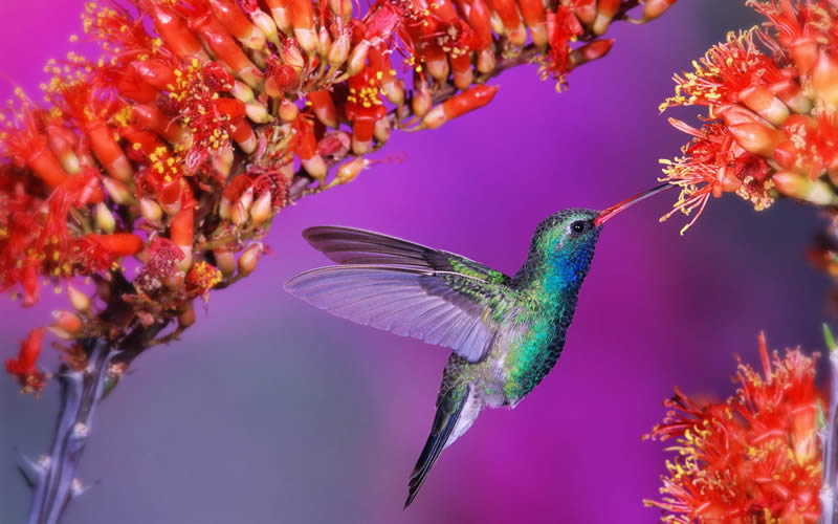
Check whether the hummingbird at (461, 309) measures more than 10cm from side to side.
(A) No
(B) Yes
A
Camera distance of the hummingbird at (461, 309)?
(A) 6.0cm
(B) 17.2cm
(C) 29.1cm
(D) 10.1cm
C
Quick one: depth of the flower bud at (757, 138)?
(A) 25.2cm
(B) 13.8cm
A
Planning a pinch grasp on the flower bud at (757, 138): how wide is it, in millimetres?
6mm
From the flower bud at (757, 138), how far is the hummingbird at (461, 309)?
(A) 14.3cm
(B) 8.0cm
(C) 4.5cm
B
